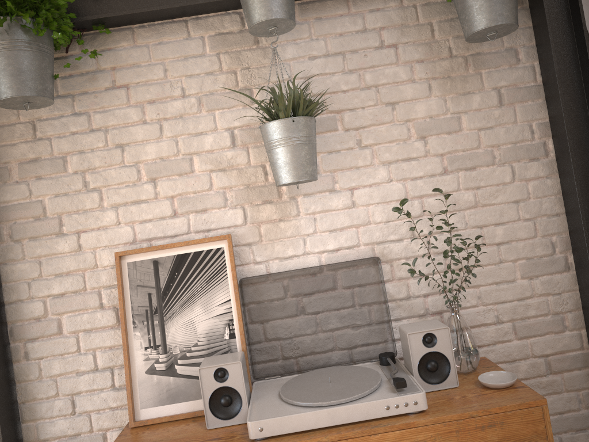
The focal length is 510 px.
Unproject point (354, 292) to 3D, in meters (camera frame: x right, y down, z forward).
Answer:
(0.22, 0.34, 1.83)

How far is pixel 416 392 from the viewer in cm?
144

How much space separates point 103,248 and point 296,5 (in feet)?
3.72

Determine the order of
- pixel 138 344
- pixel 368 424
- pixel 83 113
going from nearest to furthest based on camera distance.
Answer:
pixel 368 424, pixel 138 344, pixel 83 113

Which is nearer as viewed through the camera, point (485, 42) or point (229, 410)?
point (229, 410)

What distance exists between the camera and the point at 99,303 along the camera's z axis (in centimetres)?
183

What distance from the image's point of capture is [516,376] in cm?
154

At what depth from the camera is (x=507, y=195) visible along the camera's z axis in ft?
6.16

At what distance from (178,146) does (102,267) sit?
515mm

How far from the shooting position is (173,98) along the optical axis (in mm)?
1863

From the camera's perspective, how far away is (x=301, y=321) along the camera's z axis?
182 centimetres

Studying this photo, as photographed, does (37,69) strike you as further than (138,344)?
No

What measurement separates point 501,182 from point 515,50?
1.63 feet

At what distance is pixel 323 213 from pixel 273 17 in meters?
0.70

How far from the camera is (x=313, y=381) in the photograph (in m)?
1.63

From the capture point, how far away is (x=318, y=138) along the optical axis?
6.13 feet

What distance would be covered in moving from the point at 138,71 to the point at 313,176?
0.78m

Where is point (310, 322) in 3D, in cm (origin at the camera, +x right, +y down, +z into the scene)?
(6, 44, 182)

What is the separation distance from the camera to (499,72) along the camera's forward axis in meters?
1.89

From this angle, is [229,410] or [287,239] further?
[287,239]

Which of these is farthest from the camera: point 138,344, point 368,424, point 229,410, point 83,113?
point 83,113

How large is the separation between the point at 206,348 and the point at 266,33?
1.09 metres

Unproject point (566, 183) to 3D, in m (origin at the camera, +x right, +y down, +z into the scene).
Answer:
(0.98, -0.06, 1.85)
